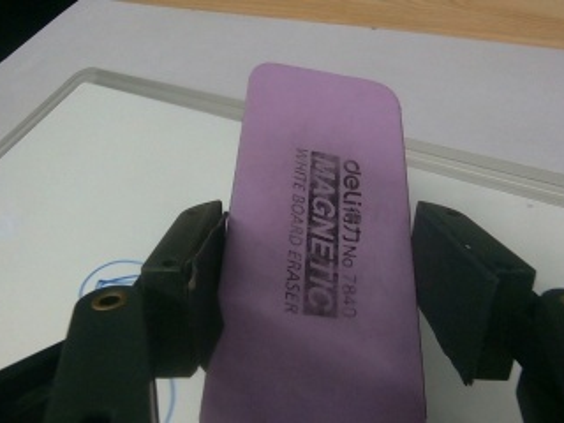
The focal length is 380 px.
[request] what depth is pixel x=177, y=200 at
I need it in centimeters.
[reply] 23.1 cm
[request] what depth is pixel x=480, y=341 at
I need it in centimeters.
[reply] 6.7 cm
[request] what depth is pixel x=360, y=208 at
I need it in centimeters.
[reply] 8.7 cm
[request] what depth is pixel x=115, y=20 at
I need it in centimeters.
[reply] 42.2 cm
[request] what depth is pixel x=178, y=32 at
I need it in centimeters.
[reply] 36.8 cm
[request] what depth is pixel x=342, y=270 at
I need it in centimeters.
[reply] 8.1 cm
